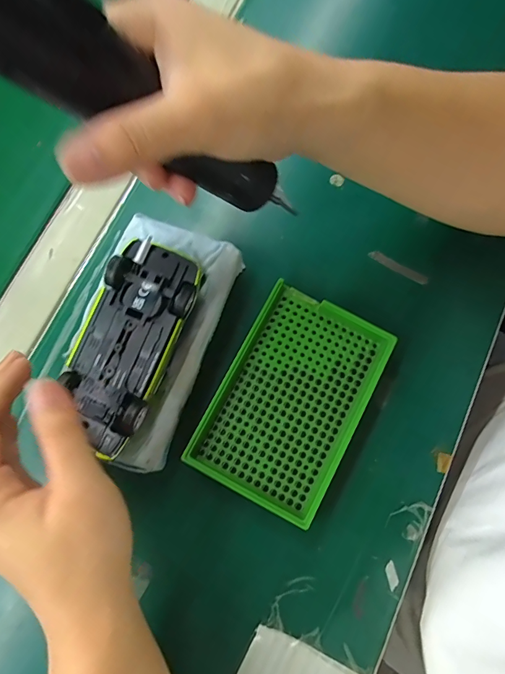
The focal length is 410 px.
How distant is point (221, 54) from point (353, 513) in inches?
10.60

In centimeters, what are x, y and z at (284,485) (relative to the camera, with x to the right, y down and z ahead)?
(2.1, 9.7, 26.6)

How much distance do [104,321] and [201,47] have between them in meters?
0.15

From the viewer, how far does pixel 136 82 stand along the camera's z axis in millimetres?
167

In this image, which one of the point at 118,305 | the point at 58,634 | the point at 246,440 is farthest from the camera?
the point at 246,440

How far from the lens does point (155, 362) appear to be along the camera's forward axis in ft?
0.79

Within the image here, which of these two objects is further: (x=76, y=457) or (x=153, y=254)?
(x=153, y=254)

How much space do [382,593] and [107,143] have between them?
11.75 inches

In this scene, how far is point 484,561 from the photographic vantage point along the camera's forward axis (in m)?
0.23

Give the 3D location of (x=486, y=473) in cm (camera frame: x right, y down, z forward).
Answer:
(16.3, 9.5, 28.5)

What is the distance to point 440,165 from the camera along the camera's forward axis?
0.708ft

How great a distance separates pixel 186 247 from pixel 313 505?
18.8 centimetres

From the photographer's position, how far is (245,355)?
0.28m

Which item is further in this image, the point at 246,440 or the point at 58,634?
the point at 246,440

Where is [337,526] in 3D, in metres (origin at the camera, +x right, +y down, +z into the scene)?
(0.057, 0.127, 0.273)

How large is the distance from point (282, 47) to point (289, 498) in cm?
24.5

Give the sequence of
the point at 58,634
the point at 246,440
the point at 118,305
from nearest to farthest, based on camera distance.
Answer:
1. the point at 58,634
2. the point at 118,305
3. the point at 246,440

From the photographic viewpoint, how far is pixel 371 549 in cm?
27.1

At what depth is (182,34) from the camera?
0.16m

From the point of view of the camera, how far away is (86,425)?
0.772 ft

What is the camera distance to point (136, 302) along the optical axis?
24.4 cm

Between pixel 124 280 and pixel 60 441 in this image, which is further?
pixel 124 280

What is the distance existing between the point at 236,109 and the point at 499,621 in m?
0.28
